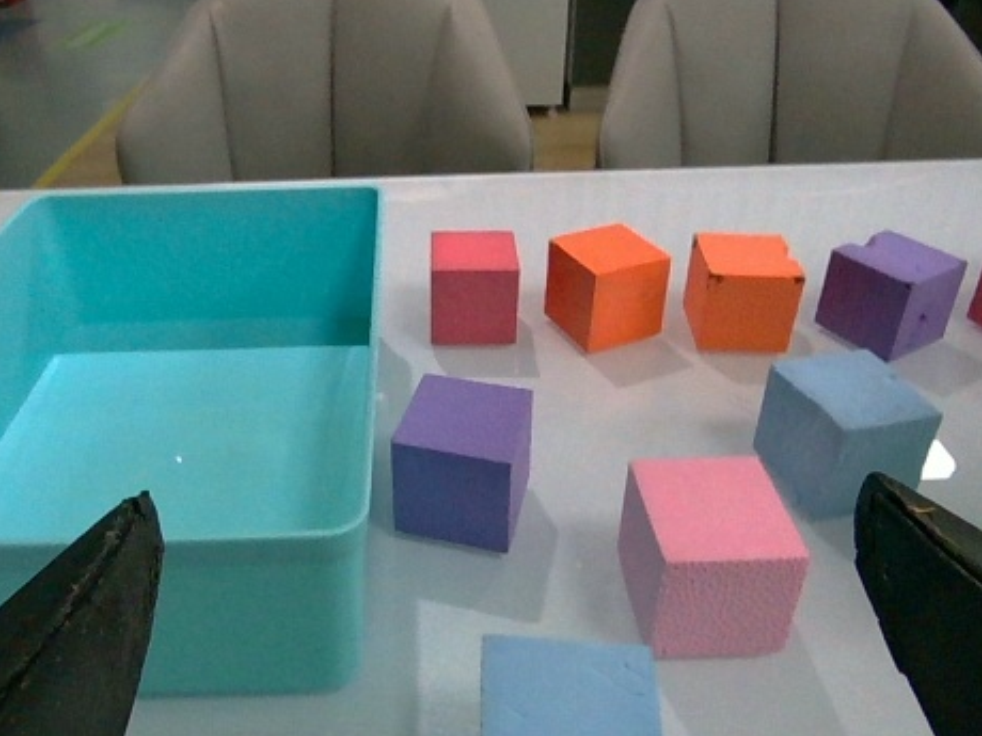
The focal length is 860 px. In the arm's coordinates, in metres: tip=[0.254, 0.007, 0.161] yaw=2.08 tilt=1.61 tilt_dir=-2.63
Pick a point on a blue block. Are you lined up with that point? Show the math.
Blue block: at (568, 707)
Spot straight below the gripper: below the image
Offset right in the image ≈ 0.050 m
Offset up in the image ≈ 0.110 m
Image right, in the arm's axes = (cos(yaw), sin(yaw)) = (cos(2.08), sin(2.08)) = (-0.487, 0.873)
Image up, in the arm's axes = (-sin(yaw), cos(yaw)) = (-0.873, -0.487)
Move = offset right × image right + offset up × image up = 0.050 × (-0.487, 0.873) + 0.110 × (-0.873, -0.487) = (-0.120, -0.010) m
Goal = tip + move = (0.254, 0.007) + (-0.120, -0.010) = (0.134, -0.003) m
Distance to move = √((-0.120)² + (-0.010)²) = 0.120 m
Lined up (within 0.02 m)? 0.120 ≥ 0.02, so no
